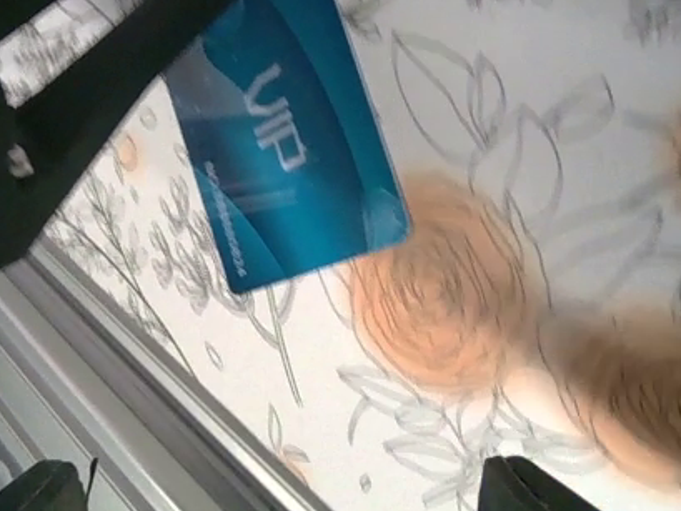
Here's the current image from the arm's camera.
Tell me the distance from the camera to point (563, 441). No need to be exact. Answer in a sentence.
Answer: The camera sees point (563, 441) at a depth of 12 cm.
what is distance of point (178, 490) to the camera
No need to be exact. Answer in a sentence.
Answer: From the viewpoint of this photo, point (178, 490) is 20 cm away.
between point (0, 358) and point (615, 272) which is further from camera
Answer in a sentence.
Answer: Comparing point (0, 358) with point (615, 272), the object at greater depth is point (0, 358).
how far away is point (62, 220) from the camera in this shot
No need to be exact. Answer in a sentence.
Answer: Looking through the camera, point (62, 220) is about 21 cm away.
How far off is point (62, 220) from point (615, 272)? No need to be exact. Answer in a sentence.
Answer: The estimated distance from point (62, 220) to point (615, 272) is 16 cm.
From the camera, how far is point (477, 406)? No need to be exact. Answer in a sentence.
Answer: The camera depth at point (477, 406) is 13 cm.
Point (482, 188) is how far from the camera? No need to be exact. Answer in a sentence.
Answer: The distance between the lens and point (482, 188) is 12 cm.
